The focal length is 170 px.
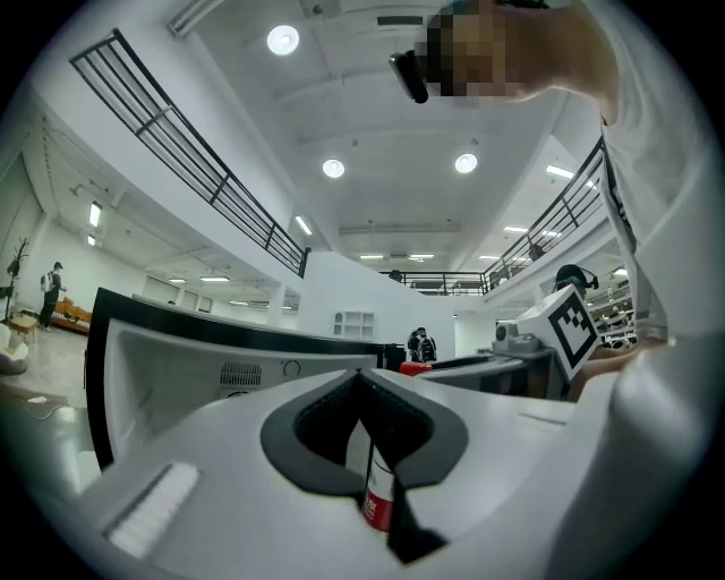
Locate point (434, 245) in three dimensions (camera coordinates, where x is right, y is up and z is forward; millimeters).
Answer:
(3685, 1849, 7550)

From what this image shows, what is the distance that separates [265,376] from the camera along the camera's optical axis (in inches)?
13.34

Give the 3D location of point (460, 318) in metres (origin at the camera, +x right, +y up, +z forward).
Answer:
(3.823, -1.280, 5.642)

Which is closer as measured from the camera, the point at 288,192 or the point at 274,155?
the point at 274,155

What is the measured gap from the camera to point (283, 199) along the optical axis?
4.238 m

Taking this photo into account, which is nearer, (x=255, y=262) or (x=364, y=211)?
(x=255, y=262)

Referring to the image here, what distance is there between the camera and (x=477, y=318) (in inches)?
218.33

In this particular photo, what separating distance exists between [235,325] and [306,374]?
12.63 inches

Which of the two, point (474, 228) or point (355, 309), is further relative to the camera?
point (474, 228)

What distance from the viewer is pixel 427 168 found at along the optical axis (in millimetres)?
4234

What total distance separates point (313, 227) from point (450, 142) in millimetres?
5098

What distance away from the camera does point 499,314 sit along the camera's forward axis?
5465 mm

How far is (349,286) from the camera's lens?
451.6 cm

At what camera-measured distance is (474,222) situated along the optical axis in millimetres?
5828

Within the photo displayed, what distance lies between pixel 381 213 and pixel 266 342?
667.3 cm

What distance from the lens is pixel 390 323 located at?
156.97 inches

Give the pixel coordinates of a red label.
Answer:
(378, 503)

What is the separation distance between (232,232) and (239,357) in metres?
3.030
